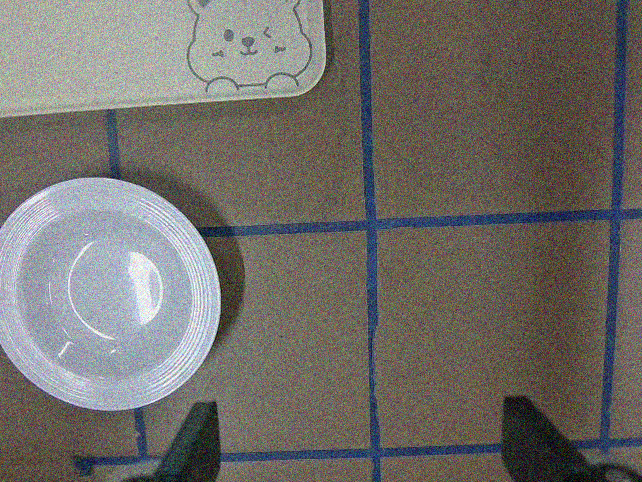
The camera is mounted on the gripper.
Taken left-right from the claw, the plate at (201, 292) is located 127 mm to the left.
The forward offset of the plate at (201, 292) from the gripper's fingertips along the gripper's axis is 277 mm.
